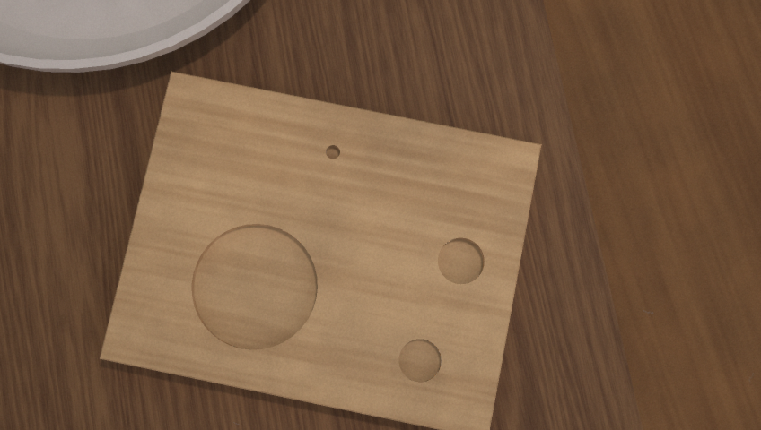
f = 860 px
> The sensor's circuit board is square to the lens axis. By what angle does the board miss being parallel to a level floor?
~8 degrees
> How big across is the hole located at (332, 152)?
~6 millimeters
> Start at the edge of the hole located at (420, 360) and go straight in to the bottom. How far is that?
~3 millimeters
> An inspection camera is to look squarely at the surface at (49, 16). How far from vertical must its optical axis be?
~0 degrees
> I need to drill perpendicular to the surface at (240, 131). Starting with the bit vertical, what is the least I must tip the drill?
~0 degrees
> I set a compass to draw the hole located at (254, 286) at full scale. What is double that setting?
~49 millimeters
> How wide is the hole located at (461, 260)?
~18 millimeters
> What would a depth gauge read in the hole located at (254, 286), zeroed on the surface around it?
~4 millimeters
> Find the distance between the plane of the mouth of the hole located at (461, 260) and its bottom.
~4 millimeters
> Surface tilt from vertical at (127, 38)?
~63 degrees
